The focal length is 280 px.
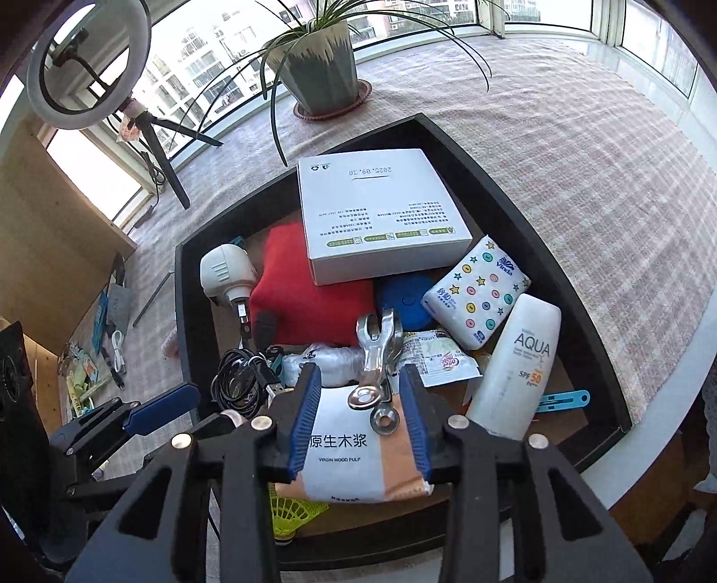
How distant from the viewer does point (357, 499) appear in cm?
14.4

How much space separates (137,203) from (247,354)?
53.3cm

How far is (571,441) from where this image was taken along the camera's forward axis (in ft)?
0.48

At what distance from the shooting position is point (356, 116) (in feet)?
1.11

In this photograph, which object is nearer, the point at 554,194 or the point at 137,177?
the point at 554,194

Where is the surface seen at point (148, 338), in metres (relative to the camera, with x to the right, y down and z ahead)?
(-0.301, 0.057, 0.305)

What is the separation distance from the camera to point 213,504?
8.09 inches

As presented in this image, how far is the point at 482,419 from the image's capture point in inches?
6.04

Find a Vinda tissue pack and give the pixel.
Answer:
(475, 301)

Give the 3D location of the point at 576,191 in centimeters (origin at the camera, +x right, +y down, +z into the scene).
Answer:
(24.2, -12.0, 22.0)

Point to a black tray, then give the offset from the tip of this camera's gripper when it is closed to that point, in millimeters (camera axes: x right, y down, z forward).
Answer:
(538,251), offset (128, -70, 38)

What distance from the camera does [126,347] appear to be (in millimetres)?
317

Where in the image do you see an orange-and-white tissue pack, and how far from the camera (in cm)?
[354, 458], 15.1 cm

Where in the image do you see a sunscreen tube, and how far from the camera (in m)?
(520, 368), 0.152 m

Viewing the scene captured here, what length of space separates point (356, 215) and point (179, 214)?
0.36 metres

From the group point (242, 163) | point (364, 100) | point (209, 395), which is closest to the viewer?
point (209, 395)

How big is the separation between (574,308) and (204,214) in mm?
449

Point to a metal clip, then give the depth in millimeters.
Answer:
(377, 359), 177 millimeters

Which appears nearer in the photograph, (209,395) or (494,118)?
(209,395)

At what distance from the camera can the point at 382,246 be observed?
7.05 inches

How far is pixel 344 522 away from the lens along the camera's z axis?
0.18 m

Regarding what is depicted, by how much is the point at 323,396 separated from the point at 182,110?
1.902 ft
